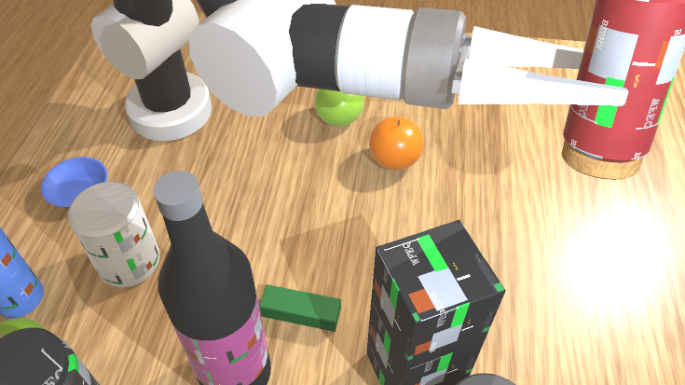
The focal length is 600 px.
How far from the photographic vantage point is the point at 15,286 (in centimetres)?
62.5

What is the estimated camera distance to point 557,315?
0.67m

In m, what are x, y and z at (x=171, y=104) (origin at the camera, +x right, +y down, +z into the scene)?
(-0.237, -0.121, 0.818)

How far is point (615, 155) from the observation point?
0.46 m

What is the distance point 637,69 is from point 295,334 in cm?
42.0

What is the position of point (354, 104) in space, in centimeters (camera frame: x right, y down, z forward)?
(1.6, -11.9, 81.7)

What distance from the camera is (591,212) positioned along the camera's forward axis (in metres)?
0.76

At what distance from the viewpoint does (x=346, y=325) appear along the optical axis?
663mm

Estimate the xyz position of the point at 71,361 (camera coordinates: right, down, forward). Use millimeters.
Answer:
(-236, 147, 517)

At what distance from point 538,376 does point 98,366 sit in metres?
0.46

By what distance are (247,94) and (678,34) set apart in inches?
12.52

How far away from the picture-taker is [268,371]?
61.6 cm

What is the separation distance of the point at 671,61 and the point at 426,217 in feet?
1.23

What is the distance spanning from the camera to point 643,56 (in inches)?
16.43

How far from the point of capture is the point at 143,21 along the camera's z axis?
2.310ft

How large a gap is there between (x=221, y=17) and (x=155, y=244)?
32.6cm

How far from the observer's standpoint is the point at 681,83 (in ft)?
3.01
